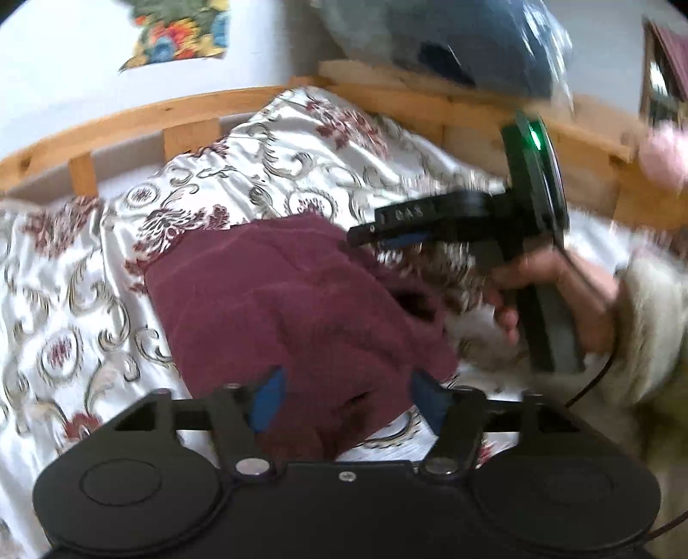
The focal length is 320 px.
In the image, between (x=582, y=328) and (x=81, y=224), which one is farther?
(x=81, y=224)

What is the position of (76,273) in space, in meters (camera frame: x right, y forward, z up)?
(-0.342, 0.297, 0.029)

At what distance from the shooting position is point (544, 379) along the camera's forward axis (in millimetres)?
229

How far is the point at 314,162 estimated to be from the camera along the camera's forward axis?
1.486 feet

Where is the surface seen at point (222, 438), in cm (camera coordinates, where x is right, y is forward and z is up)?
(-3.1, 6.9, -3.5)

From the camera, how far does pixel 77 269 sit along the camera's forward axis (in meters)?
0.30

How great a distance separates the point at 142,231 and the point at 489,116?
0.55 meters

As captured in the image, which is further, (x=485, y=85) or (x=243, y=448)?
(x=485, y=85)

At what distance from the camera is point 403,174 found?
1.461 ft

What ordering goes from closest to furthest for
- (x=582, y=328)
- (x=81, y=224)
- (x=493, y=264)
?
(x=582, y=328), (x=493, y=264), (x=81, y=224)

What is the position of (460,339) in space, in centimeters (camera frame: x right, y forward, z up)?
(10.1, 27.6, -3.9)

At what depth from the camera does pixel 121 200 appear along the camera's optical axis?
1.348 feet

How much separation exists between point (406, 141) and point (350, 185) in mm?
178

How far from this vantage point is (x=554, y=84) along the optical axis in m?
0.29

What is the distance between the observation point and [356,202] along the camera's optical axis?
0.41m

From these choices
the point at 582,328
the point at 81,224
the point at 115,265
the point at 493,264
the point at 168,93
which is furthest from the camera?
the point at 168,93

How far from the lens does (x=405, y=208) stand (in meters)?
0.22

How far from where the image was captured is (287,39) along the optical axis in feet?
1.91

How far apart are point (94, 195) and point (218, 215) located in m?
0.29

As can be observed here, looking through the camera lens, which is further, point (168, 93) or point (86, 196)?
point (168, 93)

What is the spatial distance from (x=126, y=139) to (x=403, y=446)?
606mm

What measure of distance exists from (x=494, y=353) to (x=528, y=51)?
0.38m
